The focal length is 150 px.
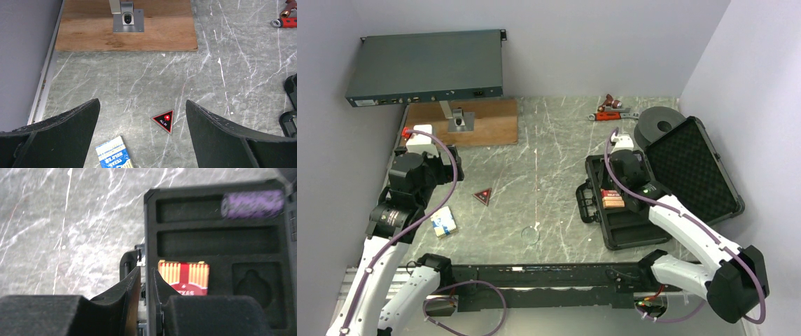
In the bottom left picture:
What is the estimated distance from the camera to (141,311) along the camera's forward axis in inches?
10.78

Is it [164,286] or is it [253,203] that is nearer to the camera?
[164,286]

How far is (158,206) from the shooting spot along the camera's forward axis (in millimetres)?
248

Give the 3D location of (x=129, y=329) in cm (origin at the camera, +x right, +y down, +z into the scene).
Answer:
(-1.1, 4.0, 7.7)

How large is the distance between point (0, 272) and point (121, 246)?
0.906ft

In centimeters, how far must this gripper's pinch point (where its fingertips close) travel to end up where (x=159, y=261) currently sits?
8.1

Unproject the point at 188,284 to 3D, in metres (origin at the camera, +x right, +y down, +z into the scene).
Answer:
(0.053, 0.047, 0.212)

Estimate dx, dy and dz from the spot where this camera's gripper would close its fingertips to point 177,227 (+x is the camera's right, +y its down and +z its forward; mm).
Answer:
(45, -55, 82)

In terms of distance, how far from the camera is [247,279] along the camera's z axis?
0.232 m

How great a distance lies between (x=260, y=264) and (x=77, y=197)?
1.164 ft

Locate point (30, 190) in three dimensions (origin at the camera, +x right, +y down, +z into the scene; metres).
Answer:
(-0.268, -0.136, 0.333)

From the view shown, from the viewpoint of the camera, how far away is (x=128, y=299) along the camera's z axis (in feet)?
0.240

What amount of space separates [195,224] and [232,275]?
0.090 meters

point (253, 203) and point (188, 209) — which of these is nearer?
point (253, 203)

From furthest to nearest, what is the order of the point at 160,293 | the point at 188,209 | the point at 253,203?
1. the point at 188,209
2. the point at 253,203
3. the point at 160,293

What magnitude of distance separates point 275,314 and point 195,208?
0.196 meters

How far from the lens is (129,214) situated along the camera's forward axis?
299mm

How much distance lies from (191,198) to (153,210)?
65 millimetres

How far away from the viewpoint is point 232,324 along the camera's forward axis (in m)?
0.029

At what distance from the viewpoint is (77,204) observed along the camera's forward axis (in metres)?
0.315

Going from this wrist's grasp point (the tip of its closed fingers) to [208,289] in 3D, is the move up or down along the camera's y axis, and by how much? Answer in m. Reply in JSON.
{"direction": "down", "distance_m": 0.035}

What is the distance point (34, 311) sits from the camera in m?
0.031

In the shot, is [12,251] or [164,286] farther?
[12,251]

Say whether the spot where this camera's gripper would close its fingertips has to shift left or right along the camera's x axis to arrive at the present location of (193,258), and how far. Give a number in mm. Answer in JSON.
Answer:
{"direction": "right", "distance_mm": 69}

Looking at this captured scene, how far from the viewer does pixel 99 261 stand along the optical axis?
11.77 inches

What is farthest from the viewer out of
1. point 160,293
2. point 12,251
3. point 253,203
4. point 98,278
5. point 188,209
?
point 12,251

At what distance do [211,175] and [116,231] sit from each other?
20.9 cm
